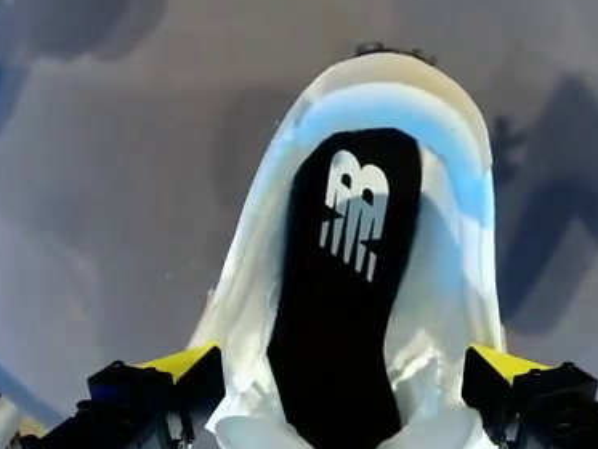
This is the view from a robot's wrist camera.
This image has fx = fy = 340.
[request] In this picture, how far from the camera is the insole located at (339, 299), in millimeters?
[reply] 156mm
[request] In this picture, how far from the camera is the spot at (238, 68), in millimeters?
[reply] 182mm
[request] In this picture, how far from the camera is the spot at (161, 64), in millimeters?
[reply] 185mm
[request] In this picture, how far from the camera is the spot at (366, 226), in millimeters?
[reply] 149mm
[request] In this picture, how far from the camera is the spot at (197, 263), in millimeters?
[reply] 207mm
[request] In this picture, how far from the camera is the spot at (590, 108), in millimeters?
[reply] 161mm
